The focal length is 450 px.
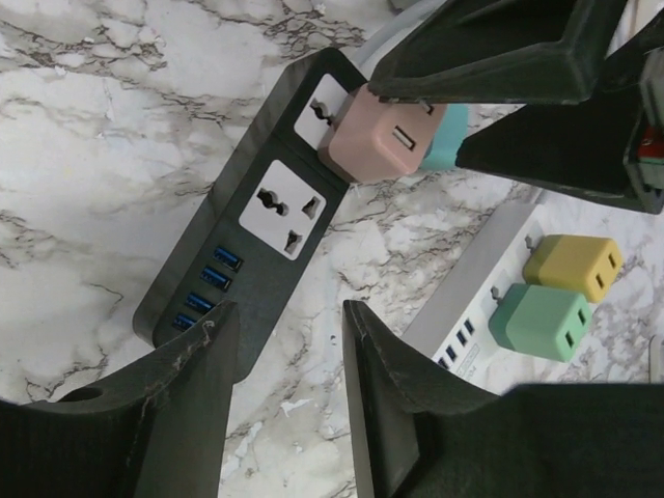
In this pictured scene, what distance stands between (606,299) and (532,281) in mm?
214

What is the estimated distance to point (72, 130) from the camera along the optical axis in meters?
0.175

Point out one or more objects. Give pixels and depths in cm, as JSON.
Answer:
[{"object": "yellow plug", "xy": [576, 265], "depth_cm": 29.0}, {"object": "white power strip", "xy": [472, 280], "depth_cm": 29.8}, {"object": "green plug", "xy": [545, 322], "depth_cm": 27.1}]

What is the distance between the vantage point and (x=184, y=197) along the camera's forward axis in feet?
0.667

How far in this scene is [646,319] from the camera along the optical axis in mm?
532

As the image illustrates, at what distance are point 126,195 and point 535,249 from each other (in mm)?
268

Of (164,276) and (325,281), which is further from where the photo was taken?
(325,281)

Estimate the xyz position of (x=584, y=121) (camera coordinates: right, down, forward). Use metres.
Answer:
(0.105, -0.053, 0.189)

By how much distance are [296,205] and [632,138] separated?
0.131 m

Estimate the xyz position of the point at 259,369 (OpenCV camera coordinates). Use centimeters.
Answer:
(-3.8, 6.3, 23.2)

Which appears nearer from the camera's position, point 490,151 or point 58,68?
point 58,68

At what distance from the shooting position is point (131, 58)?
0.186 meters

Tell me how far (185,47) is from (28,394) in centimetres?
16.1

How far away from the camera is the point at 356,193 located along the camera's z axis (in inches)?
10.34

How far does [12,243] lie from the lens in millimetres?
165

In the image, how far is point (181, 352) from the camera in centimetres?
9.4

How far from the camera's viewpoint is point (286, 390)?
243mm

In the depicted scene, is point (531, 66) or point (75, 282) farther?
point (75, 282)
